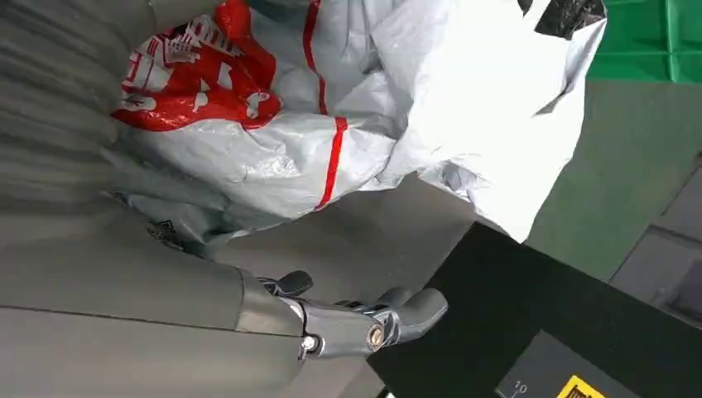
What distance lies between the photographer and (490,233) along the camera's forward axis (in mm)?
288

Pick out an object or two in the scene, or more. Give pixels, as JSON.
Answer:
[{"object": "parcel", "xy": [348, 133]}]

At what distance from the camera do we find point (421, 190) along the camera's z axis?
251mm

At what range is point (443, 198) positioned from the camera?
10.47 inches

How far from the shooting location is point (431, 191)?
0.26 m
